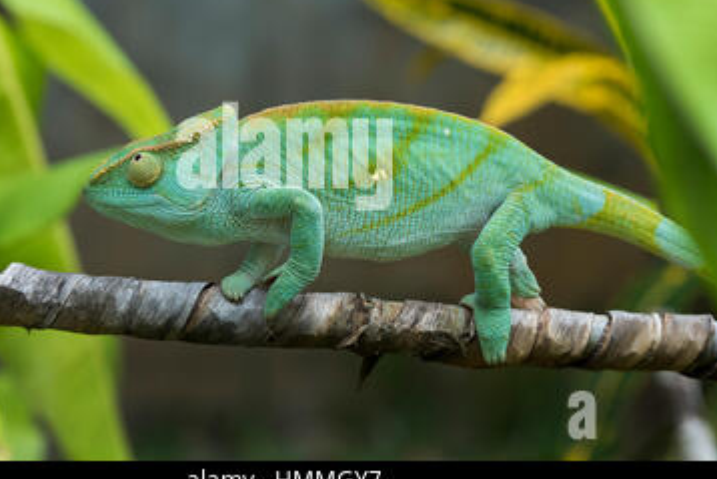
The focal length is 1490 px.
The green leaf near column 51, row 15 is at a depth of 88.5cm.
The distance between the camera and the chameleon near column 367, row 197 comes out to 61.0cm.
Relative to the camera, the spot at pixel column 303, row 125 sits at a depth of 59.0cm.
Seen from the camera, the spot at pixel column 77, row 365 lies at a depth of 94.1cm.
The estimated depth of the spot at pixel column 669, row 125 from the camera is 39.9cm.
